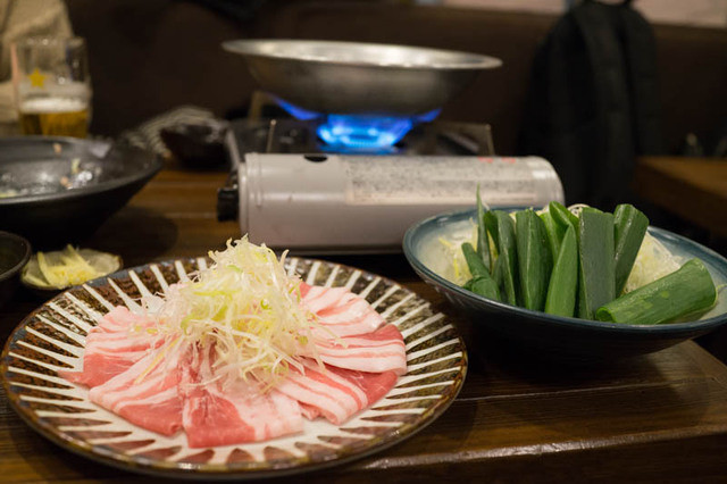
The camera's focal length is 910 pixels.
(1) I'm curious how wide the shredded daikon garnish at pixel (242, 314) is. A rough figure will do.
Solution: Approx. 92 millimetres.
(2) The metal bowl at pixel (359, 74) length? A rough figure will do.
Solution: Approx. 262 millimetres.
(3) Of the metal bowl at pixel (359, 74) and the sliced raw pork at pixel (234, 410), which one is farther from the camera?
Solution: The metal bowl.
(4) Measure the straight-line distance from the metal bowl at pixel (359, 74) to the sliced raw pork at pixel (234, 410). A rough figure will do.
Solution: Approx. 378 millimetres.
